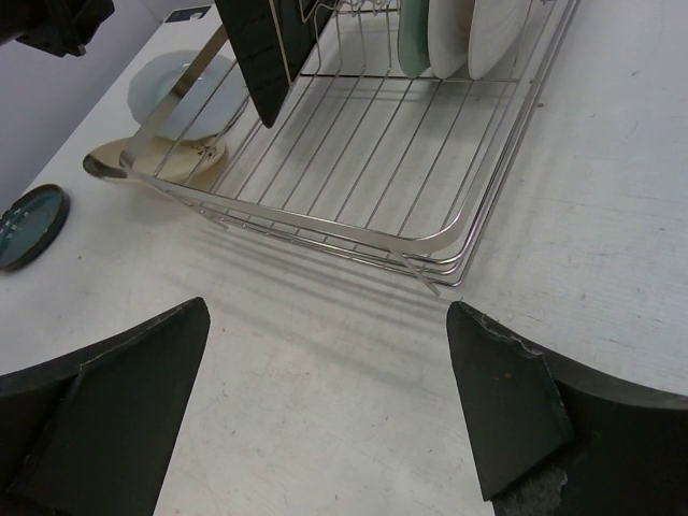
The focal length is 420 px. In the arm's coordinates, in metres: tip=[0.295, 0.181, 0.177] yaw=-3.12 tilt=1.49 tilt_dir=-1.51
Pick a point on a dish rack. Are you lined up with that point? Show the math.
Dish rack: at (381, 167)
Where the gripper would land, going straight down: (427, 418)
Offset right in the picture ≈ -0.017 m
Offset up in the picture ≈ 0.226 m
Picture right, in the arm's axes = (cos(yaw), sin(yaw)) = (cos(-3.12), sin(-3.12)) = (-1.000, -0.022)
Picture up, in the arm's axes = (-sin(yaw), cos(yaw)) = (0.022, -1.000)
Move = offset right · picture right + offset up · picture up = -0.017 · (-1.000, -0.022) + 0.226 · (0.022, -1.000) = (0.022, -0.226) m
Goal = tip + move = (0.295, 0.181) + (0.022, -0.226) = (0.317, -0.045) m
Distance to move = √(0.022² + (-0.226)²) = 0.227 m
Lined up (within 0.02 m)? 0.227 ≥ 0.02, so no
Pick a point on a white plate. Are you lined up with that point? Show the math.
White plate: at (498, 18)
Where the gripper would land, going straight down: (427, 418)
Offset right in the picture ≈ 0.100 m
Offset up in the picture ≈ 0.240 m
Picture right, in the arm's axes = (cos(yaw), sin(yaw)) = (cos(-3.12), sin(-3.12)) = (-1.000, -0.022)
Picture up, in the arm's axes = (-sin(yaw), cos(yaw)) = (0.022, -1.000)
Move = offset right · picture right + offset up · picture up = 0.100 · (-1.000, -0.022) + 0.240 · (0.022, -1.000) = (-0.095, -0.242) m
Goal = tip + move = (0.295, 0.181) + (-0.095, -0.242) = (0.200, -0.061) m
Distance to move = √((-0.095)² + (-0.242)²) = 0.260 m
Lined up (within 0.02 m)? 0.260 ≥ 0.02, so no
